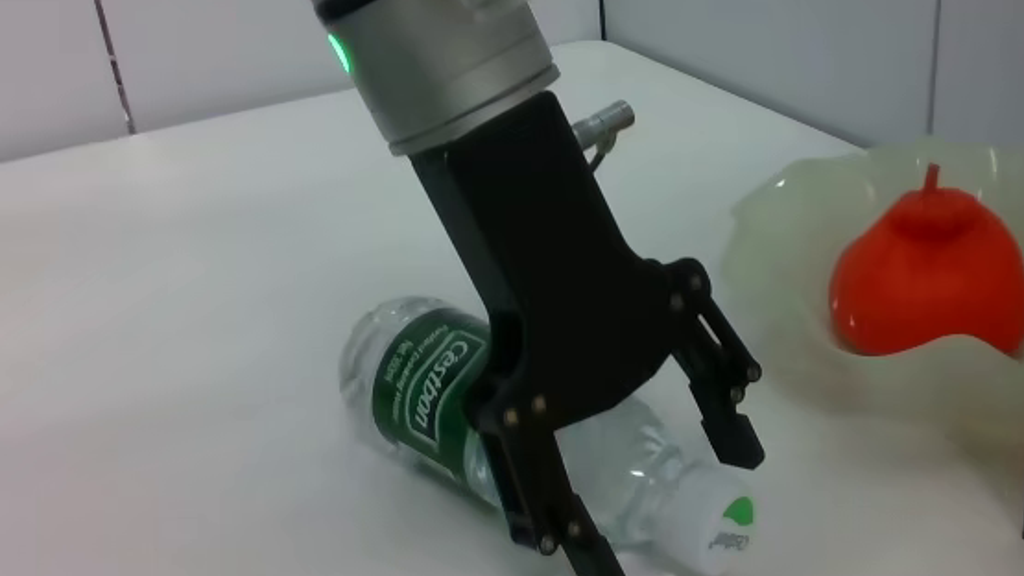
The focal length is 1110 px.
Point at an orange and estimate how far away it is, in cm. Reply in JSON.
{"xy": [928, 272], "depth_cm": 47.6}
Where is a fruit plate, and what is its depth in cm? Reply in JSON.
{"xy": [796, 222], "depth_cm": 54.5}
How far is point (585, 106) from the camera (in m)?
0.845
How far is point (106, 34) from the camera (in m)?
0.811
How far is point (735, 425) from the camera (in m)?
0.390
